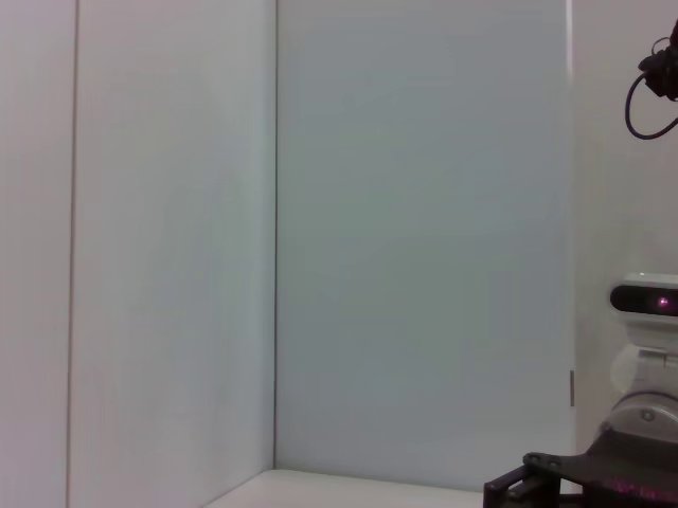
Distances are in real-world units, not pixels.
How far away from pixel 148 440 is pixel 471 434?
1.276 feet

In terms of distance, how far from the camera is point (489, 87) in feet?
2.601

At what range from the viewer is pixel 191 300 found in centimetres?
68.4

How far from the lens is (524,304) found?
0.773m

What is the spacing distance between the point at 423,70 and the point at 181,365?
467 mm

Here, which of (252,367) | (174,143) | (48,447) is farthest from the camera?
(252,367)

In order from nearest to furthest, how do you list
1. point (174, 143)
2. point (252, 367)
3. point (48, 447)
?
point (48, 447) < point (174, 143) < point (252, 367)

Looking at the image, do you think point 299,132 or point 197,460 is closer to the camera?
point 197,460

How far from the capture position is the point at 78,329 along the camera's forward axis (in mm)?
526

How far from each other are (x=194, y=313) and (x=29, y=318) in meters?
0.227

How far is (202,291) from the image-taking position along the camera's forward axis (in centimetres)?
70.8

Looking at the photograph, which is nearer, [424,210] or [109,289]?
[109,289]

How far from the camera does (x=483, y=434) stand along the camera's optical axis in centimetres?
78.6

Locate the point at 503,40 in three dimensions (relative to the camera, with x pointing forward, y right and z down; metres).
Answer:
(0.786, 0.207, -0.262)

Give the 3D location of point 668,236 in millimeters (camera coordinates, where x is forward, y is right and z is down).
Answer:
(1526, 789, -48)

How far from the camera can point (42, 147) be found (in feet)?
1.601

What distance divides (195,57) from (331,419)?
48.3cm

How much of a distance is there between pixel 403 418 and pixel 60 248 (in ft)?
1.596

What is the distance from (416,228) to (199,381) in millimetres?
328

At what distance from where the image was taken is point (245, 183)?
0.802m

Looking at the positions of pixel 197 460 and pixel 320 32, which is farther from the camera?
pixel 320 32

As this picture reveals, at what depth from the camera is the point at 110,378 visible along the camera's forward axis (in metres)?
0.563

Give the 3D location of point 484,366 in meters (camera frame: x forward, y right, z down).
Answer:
(0.788, 0.186, 0.134)
